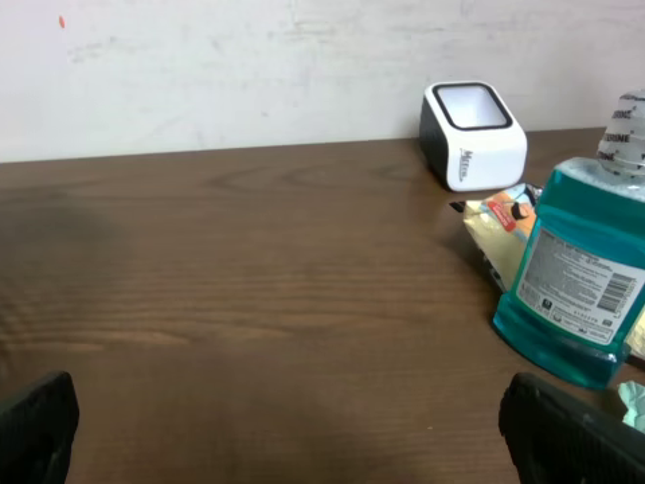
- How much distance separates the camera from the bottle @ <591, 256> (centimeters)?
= 24.9
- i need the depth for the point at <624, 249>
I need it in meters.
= 0.239
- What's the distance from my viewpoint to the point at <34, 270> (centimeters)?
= 36.6
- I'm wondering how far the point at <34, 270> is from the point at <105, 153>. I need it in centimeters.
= 25.4
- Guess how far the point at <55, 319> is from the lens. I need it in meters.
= 0.320
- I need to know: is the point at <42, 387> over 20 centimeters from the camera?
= no
